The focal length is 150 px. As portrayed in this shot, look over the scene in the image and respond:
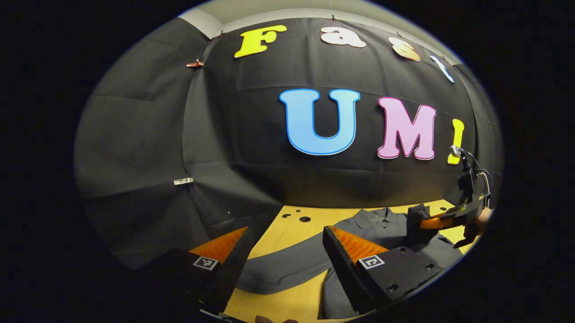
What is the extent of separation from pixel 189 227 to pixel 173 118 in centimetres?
57.6

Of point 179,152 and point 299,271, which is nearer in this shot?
point 299,271

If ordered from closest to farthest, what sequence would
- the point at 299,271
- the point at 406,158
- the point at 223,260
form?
the point at 223,260 < the point at 299,271 < the point at 406,158

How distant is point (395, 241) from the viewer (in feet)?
1.088

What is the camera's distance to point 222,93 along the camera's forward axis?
58.3 centimetres

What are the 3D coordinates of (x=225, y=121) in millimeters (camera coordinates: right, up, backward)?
(-299, 241, -626)

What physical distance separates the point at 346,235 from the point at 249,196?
656 mm

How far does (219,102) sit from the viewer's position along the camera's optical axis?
0.599 meters

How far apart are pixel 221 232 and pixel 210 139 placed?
0.552 m

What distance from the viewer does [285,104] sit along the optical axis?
0.560 meters

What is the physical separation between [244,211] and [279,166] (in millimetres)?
343

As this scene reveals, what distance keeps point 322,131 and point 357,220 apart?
462mm

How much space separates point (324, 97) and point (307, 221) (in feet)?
1.987

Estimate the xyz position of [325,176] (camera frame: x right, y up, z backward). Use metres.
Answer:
(0.172, -0.061, -0.629)

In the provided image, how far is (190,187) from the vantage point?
558 mm

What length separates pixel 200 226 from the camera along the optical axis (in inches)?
22.24

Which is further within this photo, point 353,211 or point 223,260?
point 353,211

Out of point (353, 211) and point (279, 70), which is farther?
point (353, 211)

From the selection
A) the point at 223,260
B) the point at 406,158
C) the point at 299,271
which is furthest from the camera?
the point at 406,158

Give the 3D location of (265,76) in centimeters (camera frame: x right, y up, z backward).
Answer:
(-9.8, 45.9, -53.5)

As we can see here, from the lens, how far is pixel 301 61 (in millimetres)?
493

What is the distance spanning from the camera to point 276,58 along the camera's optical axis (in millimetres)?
503

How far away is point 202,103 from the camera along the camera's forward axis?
1.875 ft
